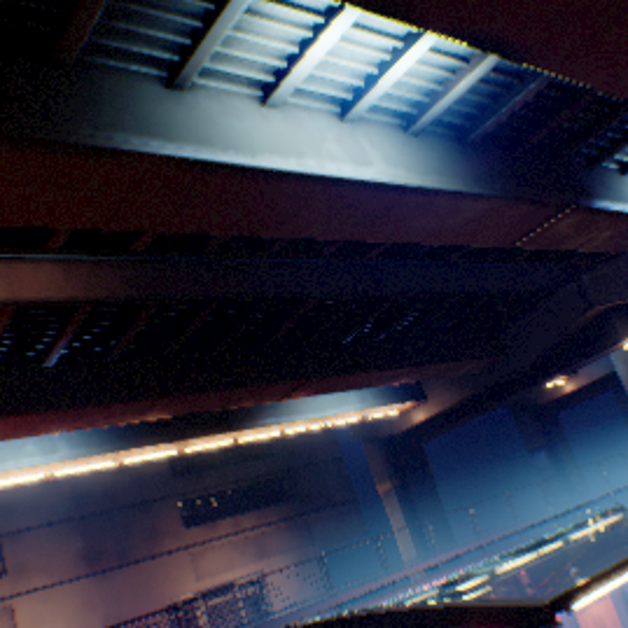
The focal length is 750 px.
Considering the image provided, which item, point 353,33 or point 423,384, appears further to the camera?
point 423,384

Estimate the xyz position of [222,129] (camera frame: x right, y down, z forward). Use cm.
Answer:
(-137, -290, 1173)

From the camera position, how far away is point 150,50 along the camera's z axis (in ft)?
36.0

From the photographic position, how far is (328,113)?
44.4ft

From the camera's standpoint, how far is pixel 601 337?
30734 millimetres

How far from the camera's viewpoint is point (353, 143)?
13581mm

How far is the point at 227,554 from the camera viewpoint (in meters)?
45.1

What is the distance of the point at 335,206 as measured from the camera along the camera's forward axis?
45.7ft

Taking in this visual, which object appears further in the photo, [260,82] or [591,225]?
[591,225]

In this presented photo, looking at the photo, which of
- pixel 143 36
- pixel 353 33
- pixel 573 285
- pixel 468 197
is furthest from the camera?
pixel 573 285

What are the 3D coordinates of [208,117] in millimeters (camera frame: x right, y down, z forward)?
(-1575, -3058, 11670)

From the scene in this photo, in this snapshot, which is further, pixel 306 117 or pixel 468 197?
pixel 468 197

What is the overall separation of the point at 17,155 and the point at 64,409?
11657 millimetres

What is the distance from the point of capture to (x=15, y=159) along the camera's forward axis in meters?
9.95

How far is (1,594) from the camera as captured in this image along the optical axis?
37.4 meters

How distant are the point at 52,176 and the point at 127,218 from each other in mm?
1767

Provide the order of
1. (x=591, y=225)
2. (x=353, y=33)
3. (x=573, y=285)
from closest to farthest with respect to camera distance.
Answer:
(x=353, y=33)
(x=591, y=225)
(x=573, y=285)

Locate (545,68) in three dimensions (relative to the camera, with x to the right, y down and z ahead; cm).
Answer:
(373, -394, 1160)

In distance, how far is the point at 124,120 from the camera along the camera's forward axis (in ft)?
35.0

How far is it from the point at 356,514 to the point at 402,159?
40.6 metres

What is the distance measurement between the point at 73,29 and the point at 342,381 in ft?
62.4

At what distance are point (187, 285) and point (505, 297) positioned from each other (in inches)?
586

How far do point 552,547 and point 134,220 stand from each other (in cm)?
946
